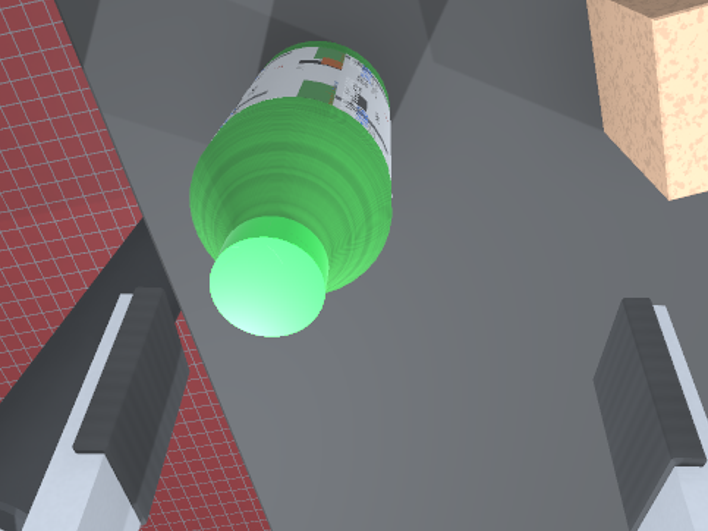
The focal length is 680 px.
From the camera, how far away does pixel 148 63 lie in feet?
1.055

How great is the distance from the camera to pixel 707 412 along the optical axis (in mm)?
404

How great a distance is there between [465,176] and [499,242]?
0.042 metres

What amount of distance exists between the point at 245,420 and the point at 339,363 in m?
0.072

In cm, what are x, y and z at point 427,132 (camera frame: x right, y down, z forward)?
(3.6, -6.4, 33.0)

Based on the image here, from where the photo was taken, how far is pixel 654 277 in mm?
362

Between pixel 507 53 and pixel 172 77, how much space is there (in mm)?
156

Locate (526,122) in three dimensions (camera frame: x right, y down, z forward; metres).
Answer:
(0.083, -0.069, 0.326)

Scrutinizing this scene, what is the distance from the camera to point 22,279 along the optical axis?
129.7cm

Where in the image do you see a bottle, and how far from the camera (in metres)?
[295, 188], 0.195 metres

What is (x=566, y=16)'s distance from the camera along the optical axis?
30.3cm

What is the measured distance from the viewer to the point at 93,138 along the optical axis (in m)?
1.163

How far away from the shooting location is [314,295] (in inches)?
7.10

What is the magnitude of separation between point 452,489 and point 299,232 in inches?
12.31

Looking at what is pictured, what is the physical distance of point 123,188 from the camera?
3.947ft

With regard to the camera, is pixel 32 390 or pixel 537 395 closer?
pixel 537 395
